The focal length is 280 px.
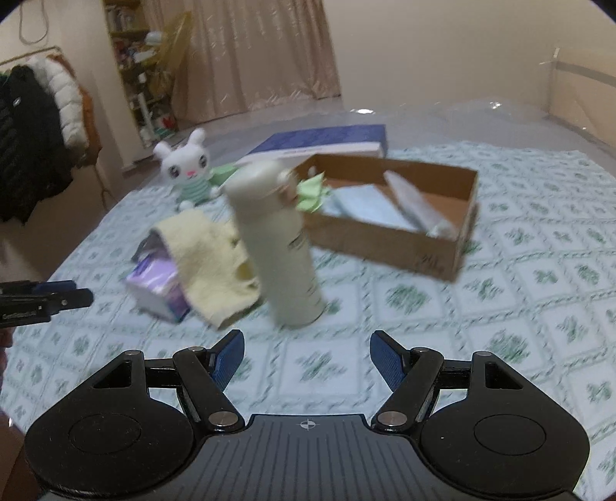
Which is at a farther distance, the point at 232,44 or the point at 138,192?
the point at 232,44

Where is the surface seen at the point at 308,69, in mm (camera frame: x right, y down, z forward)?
(20, -1398, 1705)

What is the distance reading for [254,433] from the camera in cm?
5.2

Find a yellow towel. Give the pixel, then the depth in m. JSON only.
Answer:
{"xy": [208, 251], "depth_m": 0.385}

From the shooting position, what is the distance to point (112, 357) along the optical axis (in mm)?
332

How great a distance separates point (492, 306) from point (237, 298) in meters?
0.32

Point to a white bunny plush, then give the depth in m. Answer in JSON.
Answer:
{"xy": [189, 170], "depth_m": 0.596}

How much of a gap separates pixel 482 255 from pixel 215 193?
23.28 inches

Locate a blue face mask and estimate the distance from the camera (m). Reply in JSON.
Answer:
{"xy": [366, 205], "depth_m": 0.443}

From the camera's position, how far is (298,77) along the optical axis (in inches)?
70.58

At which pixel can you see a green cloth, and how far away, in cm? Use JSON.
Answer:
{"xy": [312, 193], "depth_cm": 43.6}

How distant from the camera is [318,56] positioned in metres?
1.60

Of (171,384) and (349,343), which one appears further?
(349,343)

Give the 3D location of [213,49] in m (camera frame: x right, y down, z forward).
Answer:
(-0.703, -1.656, 1.664)

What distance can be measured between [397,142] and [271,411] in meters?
0.77

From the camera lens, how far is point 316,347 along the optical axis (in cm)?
30.1

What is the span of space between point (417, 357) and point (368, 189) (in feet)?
1.44

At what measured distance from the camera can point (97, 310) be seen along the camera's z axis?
1.382 ft

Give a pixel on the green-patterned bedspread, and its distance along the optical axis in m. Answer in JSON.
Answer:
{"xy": [520, 309], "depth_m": 0.266}

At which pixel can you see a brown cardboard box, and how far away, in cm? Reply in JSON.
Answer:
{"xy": [459, 247], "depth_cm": 30.2}

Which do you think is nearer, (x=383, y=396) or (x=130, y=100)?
(x=383, y=396)

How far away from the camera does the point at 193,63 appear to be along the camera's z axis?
5.650 feet

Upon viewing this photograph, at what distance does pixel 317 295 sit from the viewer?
0.32 meters
